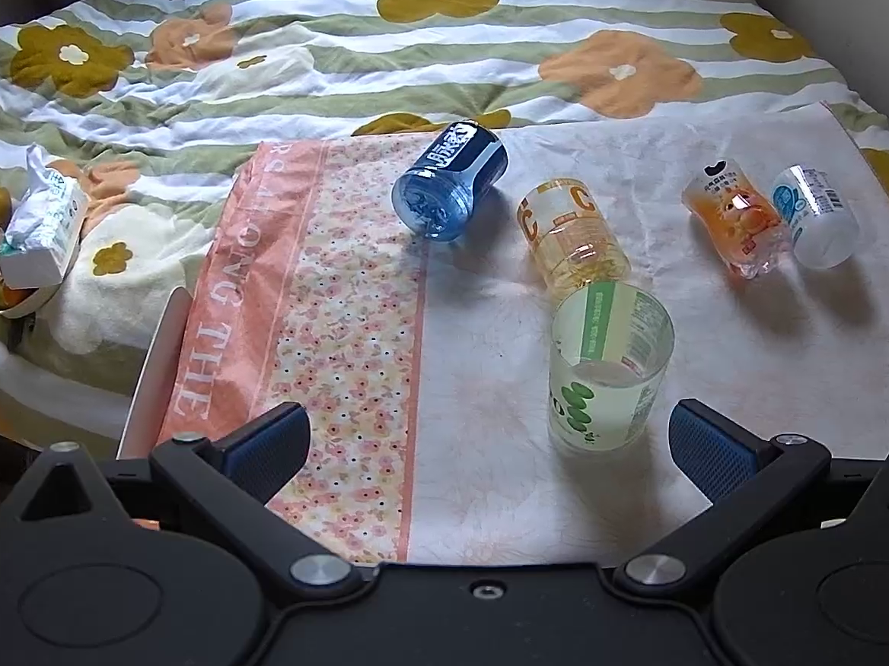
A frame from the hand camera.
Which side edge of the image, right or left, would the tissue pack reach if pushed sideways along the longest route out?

right

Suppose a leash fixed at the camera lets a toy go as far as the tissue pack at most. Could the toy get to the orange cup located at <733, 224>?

yes

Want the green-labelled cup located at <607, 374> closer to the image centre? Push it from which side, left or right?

right

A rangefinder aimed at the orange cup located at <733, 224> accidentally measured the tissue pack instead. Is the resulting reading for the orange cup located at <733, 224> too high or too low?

too high

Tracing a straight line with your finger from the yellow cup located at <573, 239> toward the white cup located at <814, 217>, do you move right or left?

right

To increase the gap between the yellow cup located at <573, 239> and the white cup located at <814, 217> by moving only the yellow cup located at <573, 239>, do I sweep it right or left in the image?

left

